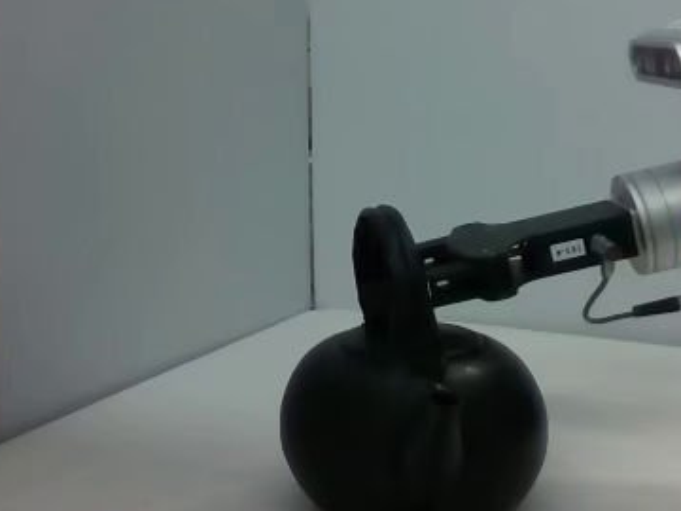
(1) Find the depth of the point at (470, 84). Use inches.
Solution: 37.2 inches
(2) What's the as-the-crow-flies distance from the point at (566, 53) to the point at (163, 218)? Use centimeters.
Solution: 34.1 centimeters
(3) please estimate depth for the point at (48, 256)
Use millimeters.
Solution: 719 millimeters
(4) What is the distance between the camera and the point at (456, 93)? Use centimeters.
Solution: 95.1 centimeters
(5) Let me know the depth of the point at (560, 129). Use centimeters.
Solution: 92.1 centimeters
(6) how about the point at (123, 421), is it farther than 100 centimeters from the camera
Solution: no
